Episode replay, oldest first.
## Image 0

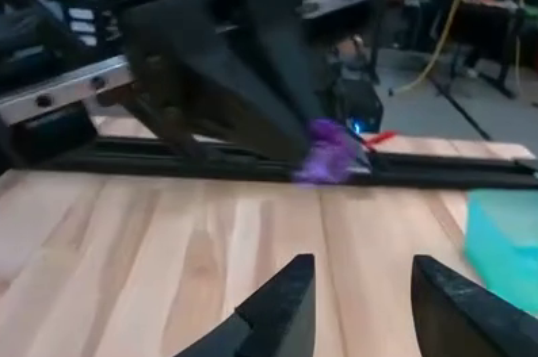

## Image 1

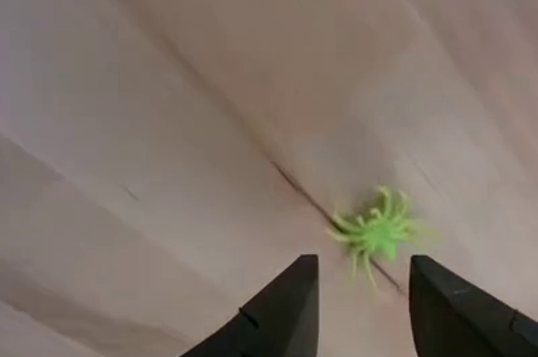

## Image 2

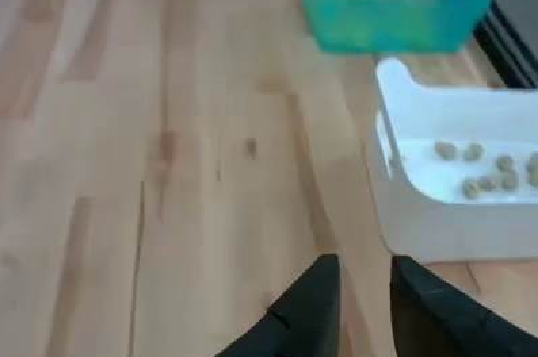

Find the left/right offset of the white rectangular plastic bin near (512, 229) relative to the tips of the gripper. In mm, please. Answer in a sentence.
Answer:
The sideways correction needed to align the end effector with the white rectangular plastic bin near (512, 229) is 106 millimetres right.
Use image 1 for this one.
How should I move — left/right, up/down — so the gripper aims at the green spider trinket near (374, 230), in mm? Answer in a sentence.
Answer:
You point straight at the green spider trinket near (374, 230) after moving 2 millimetres right and 4 millimetres up.
